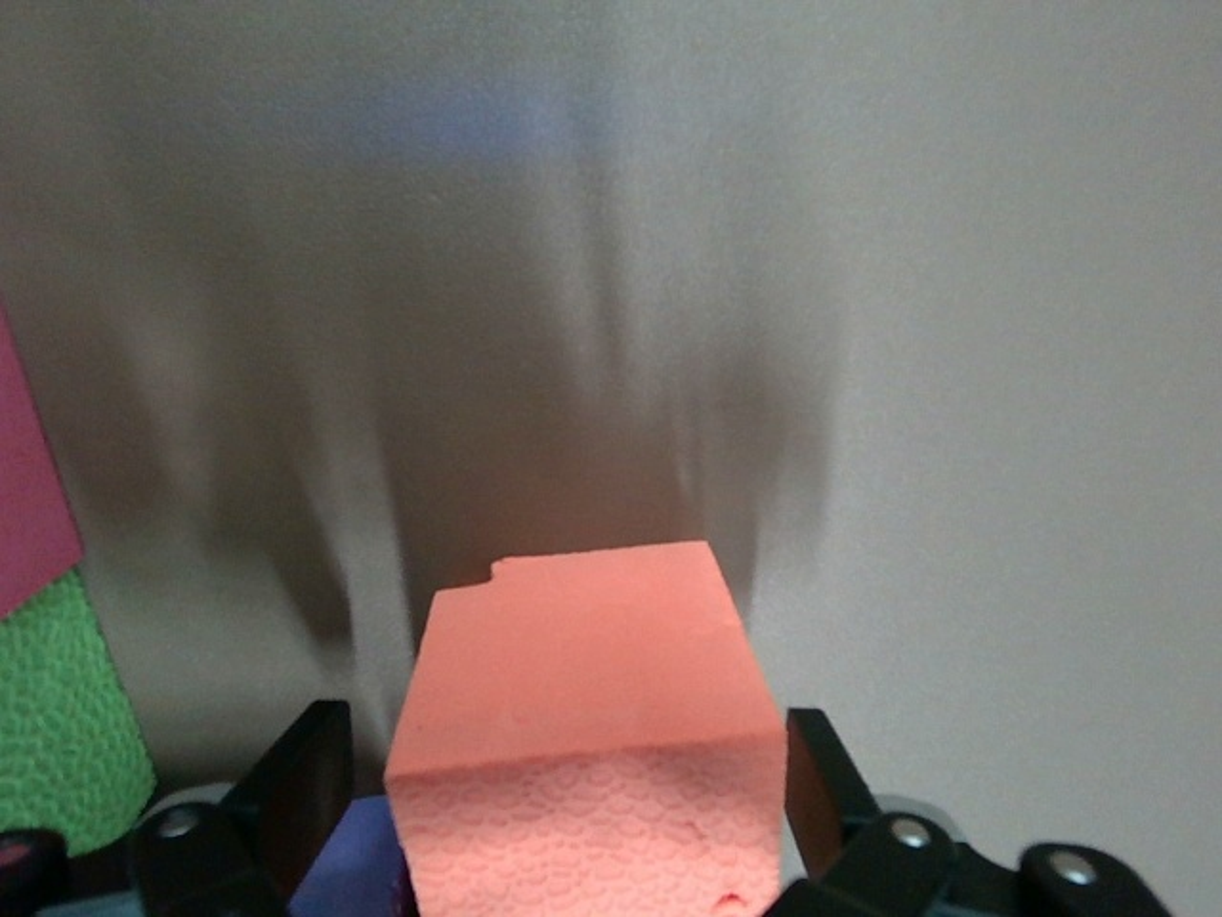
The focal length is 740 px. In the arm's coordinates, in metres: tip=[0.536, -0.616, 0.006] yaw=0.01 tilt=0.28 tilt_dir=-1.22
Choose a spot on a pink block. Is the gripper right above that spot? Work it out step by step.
Pink block: pixel (587, 765)
Where the gripper would land: (568, 709)
Error right in the image ≈ 0.002 m
Error up in the image ≈ 0.036 m, after correcting for the viewing angle (in raw pixels, the point is below the landing spot)
Image right, in the arm's axes = (cos(yaw), sin(yaw)) = (cos(0.01), sin(0.01)) = (1.000, 0.010)
Image up, in the arm's axes = (-sin(yaw), cos(yaw)) = (-0.010, 1.000)
Move = error right · image right + error up · image up = 0.002 · (1.000, 0.010) + 0.036 · (-0.010, 1.000) = (0.002, 0.036) m
Target = tip + move = (0.536, -0.616) + (0.002, 0.036) = (0.538, -0.580) m
Length of the move = √(0.002² + 0.036²) = 0.036 m
Lined up (within 0.02 m)? 0.036 ≥ 0.02, so no
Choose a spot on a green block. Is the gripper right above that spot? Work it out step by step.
Green block: pixel (73, 755)
Where the gripper would land: (568, 709)
Error right in the image ≈ -0.100 m
Error up in the image ≈ 0.011 m, after correcting for the viewing angle (in raw pixels, the point is below the landing spot)
Image right, in the arm's axes = (cos(yaw), sin(yaw)) = (cos(0.01), sin(0.01)) = (1.000, 0.010)
Image up, in the arm's axes = (-sin(yaw), cos(yaw)) = (-0.010, 1.000)
Move = error right · image right + error up · image up = -0.100 · (1.000, 0.010) + 0.011 · (-0.010, 1.000) = (-0.100, 0.010) m
Target = tip + move = (0.536, -0.616) + (-0.100, 0.010) = (0.436, -0.606) m
Length of the move = √((-0.100)² + 0.010²) = 0.100 m
Lined up (within 0.02 m)? 0.100 ≥ 0.02, so no
